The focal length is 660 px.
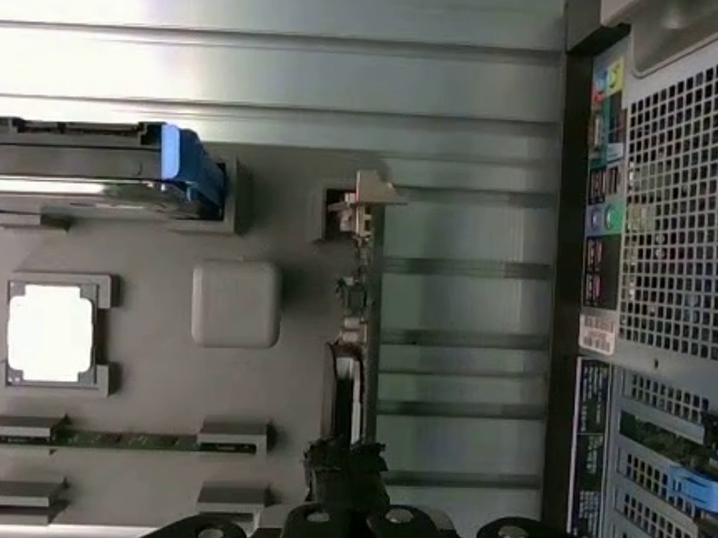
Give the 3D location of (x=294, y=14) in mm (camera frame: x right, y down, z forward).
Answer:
(-36, -139, 357)

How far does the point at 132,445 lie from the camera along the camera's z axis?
32.7 cm

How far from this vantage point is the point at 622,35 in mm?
325

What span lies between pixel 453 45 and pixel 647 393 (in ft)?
0.676

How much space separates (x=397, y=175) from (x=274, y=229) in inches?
2.90

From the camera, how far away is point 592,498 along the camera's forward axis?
1.180 feet

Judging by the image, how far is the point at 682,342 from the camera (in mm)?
269

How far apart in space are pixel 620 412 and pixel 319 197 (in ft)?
0.635

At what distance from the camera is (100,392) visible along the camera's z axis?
332mm

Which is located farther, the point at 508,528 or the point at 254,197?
the point at 254,197

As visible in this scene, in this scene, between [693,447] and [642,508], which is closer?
[693,447]

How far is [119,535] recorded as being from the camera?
351mm

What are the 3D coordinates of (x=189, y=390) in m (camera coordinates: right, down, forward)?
(-0.092, 0.066, 0.349)

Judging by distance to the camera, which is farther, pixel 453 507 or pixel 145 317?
pixel 453 507

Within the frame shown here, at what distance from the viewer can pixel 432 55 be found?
14.30 inches

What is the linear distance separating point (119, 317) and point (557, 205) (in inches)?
9.54

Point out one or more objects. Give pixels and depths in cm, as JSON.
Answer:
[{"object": "gpu", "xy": [352, 343], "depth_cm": 29.0}, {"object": "blue carrier", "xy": [25, 152], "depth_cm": 19.7}]

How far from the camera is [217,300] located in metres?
0.212
